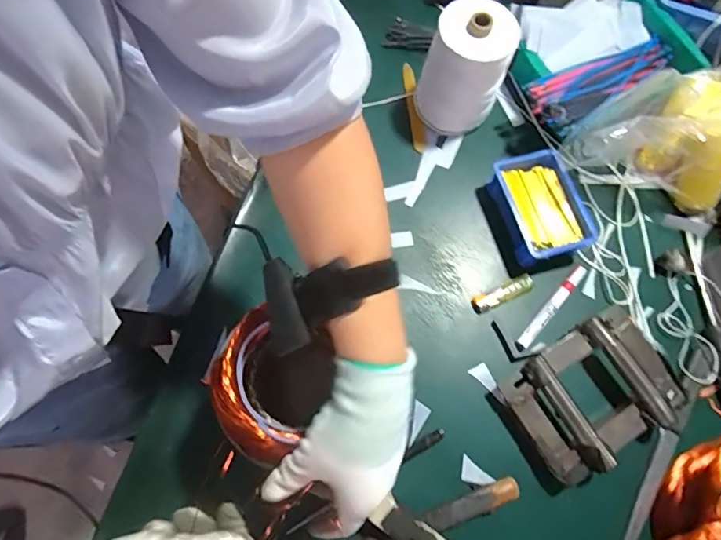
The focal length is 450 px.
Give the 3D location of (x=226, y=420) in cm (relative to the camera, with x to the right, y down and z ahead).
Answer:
(-11.3, 12.6, 39.3)

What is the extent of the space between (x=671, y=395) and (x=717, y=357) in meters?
0.095

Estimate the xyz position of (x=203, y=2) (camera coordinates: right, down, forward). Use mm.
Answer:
(-79, -136, 222)

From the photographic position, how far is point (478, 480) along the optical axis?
0.563 meters

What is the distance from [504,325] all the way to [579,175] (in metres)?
0.272

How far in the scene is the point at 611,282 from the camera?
643 mm

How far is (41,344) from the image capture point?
0.950 ft

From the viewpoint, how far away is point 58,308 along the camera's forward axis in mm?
282

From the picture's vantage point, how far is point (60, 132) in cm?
20.9

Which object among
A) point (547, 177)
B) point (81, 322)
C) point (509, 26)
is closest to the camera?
point (81, 322)

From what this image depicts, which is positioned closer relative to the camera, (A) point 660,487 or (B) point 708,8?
(A) point 660,487

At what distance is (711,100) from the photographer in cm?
60.3

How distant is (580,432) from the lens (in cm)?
53.6

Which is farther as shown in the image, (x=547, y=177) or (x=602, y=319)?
(x=547, y=177)

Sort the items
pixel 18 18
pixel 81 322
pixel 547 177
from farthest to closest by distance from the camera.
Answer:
1. pixel 547 177
2. pixel 81 322
3. pixel 18 18

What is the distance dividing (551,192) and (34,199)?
61.3 centimetres

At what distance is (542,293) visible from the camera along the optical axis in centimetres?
62.8

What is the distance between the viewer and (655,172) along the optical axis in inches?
25.64

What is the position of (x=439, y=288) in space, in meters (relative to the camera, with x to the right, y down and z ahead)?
(0.111, 0.024, 0.641)

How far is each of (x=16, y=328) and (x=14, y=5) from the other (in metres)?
0.196

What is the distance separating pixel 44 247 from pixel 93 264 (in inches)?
1.13

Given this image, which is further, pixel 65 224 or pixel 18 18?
pixel 65 224

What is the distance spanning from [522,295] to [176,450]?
0.484 meters
